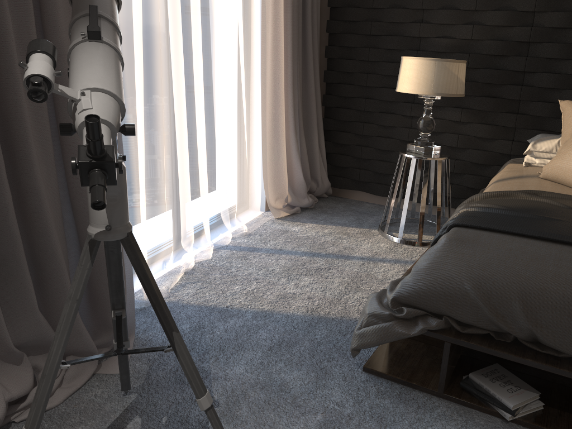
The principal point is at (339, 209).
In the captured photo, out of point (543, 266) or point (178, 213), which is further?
point (178, 213)

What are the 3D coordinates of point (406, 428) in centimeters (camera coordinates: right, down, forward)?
(23, 75, 168)

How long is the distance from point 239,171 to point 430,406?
2060mm

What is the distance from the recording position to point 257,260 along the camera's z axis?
117 inches

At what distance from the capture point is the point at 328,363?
200 centimetres

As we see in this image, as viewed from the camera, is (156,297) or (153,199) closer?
(156,297)

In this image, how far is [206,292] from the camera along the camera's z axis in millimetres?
2522

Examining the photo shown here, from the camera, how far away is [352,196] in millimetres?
4411

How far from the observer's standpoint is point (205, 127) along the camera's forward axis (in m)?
2.83

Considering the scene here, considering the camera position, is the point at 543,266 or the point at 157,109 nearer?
the point at 543,266

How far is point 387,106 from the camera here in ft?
13.2

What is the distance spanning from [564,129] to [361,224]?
1543 mm

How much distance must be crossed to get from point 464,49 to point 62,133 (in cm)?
327

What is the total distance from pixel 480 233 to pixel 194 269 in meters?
1.63

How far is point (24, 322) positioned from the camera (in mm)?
1614

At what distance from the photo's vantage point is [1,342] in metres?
1.55

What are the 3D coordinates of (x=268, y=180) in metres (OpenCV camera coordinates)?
(-0.53, -0.22, 3.68)

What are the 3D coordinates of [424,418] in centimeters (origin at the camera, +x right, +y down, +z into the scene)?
(30, 74, 173)

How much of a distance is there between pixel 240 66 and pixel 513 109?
6.48 feet

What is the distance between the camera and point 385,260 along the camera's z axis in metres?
3.10

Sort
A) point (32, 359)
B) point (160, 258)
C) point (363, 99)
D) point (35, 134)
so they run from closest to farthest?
point (35, 134) < point (32, 359) < point (160, 258) < point (363, 99)

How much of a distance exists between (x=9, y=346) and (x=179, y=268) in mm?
1196

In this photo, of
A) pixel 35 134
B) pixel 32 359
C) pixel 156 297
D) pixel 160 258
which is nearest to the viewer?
pixel 156 297
